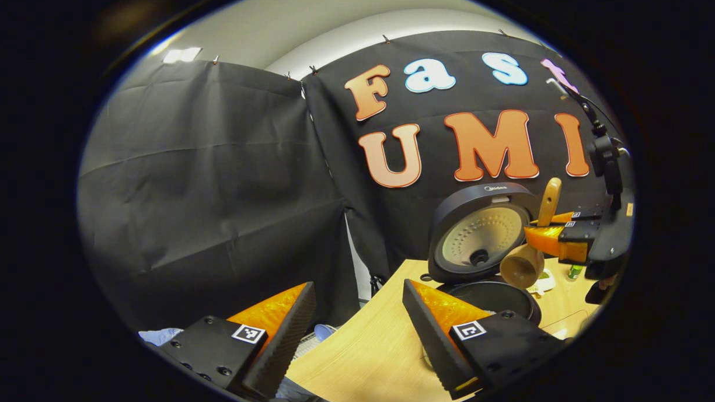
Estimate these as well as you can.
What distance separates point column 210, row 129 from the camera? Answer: 0.475 metres
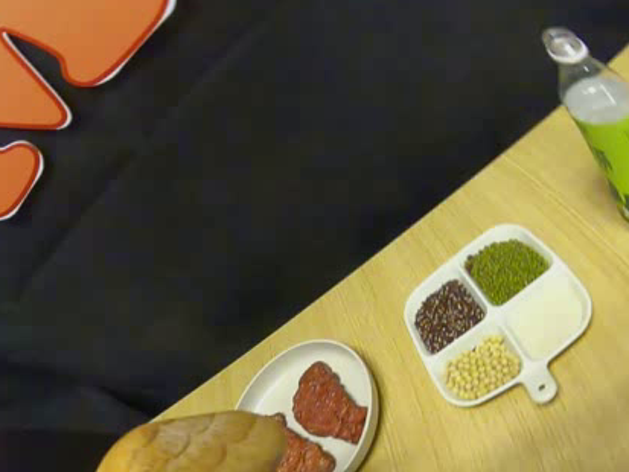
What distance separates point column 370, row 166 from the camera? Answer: 0.575 metres
